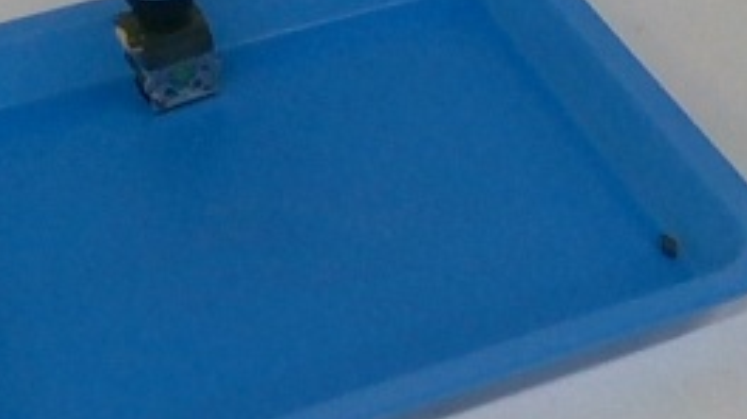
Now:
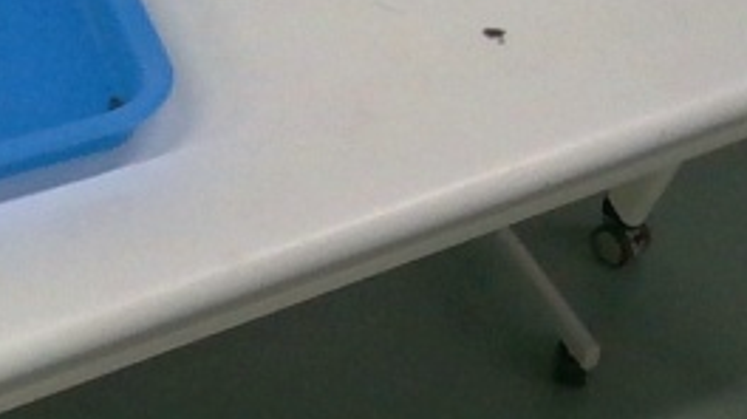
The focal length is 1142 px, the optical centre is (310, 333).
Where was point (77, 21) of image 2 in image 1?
[570, 129]
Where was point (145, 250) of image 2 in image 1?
out of view
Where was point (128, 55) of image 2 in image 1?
[699, 188]
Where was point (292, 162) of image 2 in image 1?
out of view
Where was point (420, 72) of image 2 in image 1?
out of view
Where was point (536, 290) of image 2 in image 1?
out of view
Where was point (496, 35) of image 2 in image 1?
out of view
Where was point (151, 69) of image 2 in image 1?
out of view
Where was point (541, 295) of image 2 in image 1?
out of view
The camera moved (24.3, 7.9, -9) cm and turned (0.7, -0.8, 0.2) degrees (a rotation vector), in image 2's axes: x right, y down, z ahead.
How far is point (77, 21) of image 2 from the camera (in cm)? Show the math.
Same point in image 1: (570, 129)
Lens distortion: small
With the camera's turn undone = (570, 129) rotated by (-0.7, 0.8, -0.2) degrees = (586, 142)
Parallax in x = 586 - 77 = 509 px
Pixels from centre = 586 - 310 = 276 px
Depth = (focal length * move right - pixels from centre * move ahead) / parallax = (1142 * 24.3 - 276 * (-9)) / 509 = (27750.6 - (-2484)) / 509 = 30234.6 / 509 = 59.4 cm
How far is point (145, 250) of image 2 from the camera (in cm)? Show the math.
Same point in image 1: out of view, so can't triangulate
Estimated depth ~ 48.9 cm
